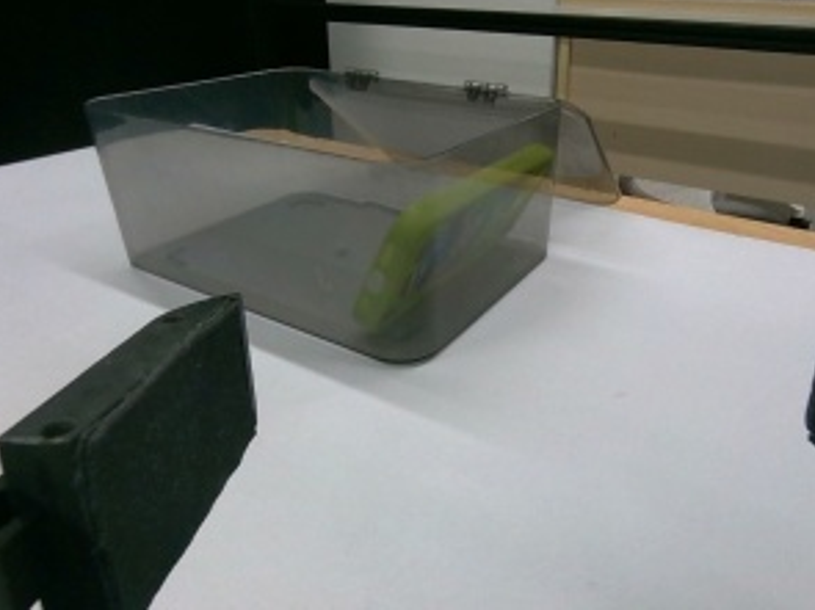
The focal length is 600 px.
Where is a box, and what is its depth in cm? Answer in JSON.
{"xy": [338, 194], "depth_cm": 25.3}
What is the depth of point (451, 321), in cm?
29.1
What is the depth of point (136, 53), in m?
1.41
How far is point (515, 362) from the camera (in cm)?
28.6
